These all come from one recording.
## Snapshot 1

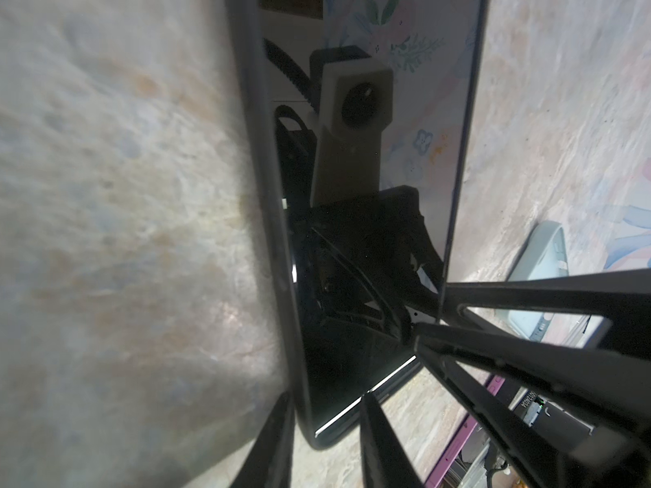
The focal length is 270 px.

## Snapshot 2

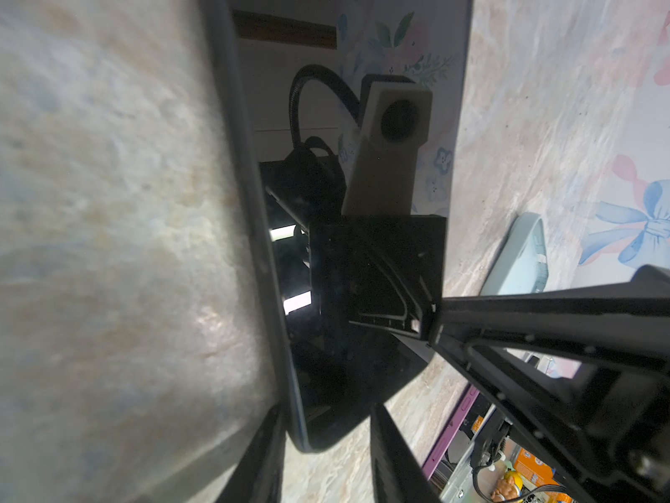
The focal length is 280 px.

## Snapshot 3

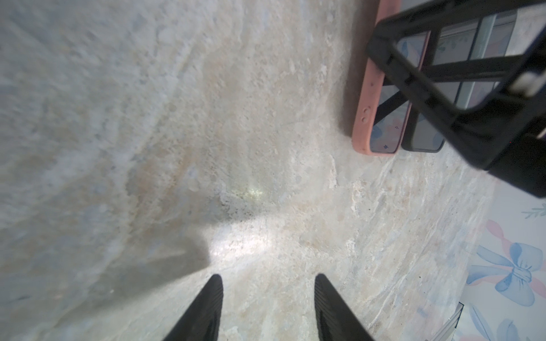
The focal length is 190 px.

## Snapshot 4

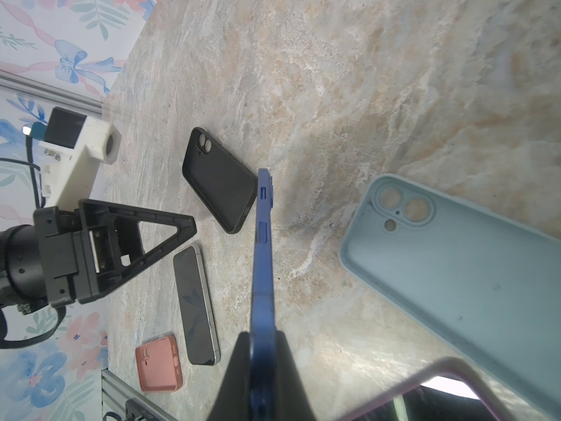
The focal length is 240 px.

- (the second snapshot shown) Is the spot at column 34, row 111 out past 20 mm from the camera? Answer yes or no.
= Yes
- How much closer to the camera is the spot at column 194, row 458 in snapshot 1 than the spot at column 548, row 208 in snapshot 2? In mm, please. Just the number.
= 180
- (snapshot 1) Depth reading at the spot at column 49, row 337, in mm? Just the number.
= 51
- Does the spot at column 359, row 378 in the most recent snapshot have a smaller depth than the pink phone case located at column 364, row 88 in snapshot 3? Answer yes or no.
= No
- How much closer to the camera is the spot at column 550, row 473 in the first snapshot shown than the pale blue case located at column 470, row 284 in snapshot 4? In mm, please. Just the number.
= 63
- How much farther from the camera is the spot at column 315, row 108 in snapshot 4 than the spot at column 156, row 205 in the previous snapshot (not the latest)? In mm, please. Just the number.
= 136
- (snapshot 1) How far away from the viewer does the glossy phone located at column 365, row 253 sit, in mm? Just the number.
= 89
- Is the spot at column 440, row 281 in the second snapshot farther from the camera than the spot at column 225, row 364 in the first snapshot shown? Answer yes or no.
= Yes
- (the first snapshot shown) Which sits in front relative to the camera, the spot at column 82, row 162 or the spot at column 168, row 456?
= spot at column 82, row 162
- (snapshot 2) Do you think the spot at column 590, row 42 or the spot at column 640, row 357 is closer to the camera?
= spot at column 640, row 357
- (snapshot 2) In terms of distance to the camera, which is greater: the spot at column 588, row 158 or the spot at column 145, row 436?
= spot at column 588, row 158
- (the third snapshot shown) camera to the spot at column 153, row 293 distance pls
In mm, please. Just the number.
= 93
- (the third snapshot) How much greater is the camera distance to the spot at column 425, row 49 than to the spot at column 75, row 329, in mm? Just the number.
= 61
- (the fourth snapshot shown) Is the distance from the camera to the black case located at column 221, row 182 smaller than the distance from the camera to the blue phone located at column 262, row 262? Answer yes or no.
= No
